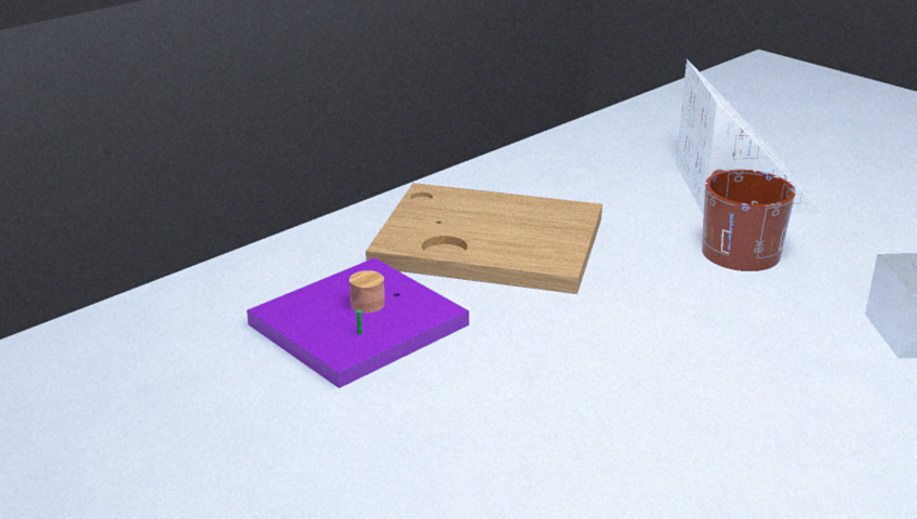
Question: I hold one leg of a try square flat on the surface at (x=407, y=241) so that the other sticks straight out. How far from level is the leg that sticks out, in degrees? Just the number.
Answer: 90

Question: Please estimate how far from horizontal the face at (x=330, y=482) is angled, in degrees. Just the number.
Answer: 0

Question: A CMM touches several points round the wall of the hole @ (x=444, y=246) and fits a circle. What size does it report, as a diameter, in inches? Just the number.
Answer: 1.8

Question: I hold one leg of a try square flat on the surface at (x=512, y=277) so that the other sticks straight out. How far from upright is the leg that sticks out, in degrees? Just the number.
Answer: 90

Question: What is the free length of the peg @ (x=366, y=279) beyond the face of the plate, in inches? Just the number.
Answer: 1.0

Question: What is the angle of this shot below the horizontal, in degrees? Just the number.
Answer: 28

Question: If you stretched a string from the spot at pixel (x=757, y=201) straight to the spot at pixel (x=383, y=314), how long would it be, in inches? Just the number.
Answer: 16.6

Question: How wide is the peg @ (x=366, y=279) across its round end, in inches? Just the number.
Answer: 1.2

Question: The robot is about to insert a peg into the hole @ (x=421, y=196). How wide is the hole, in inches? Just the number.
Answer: 1.0

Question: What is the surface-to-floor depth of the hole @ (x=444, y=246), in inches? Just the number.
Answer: 0.4

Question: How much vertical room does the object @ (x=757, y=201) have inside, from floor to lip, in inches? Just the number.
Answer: 2.7

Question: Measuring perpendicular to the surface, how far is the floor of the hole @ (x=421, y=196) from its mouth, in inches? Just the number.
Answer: 0.2

